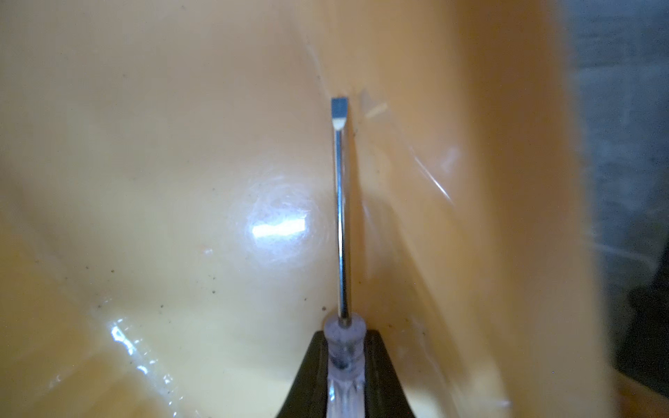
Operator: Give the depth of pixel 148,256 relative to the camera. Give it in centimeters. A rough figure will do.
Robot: 10
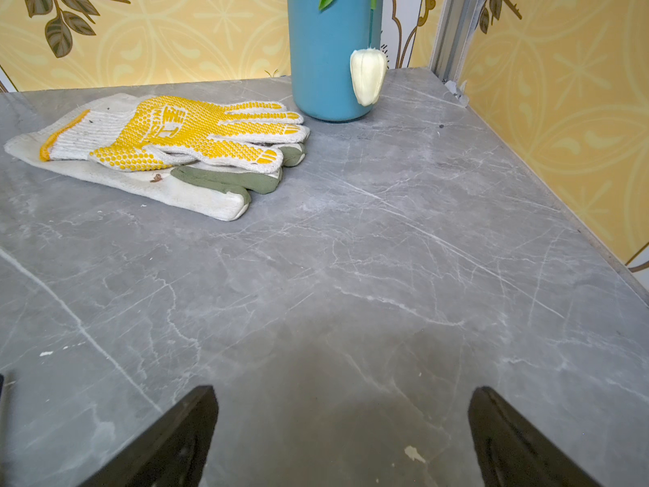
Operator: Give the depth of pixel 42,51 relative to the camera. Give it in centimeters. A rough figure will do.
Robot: 35
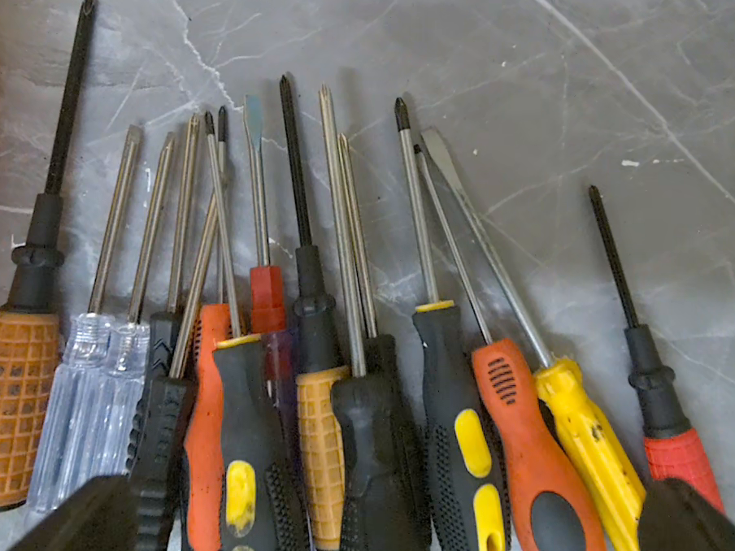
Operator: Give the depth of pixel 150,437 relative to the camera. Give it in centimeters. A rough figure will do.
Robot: 20
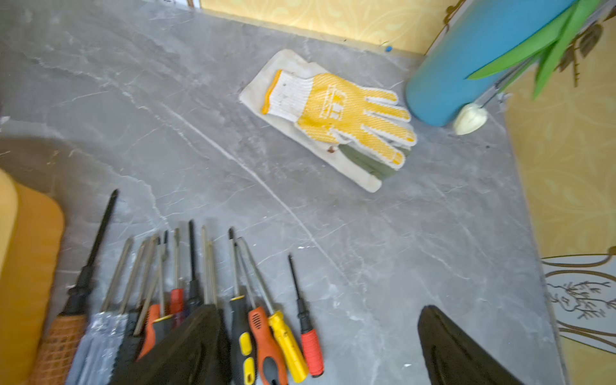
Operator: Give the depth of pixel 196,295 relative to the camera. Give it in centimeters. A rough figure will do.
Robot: 24
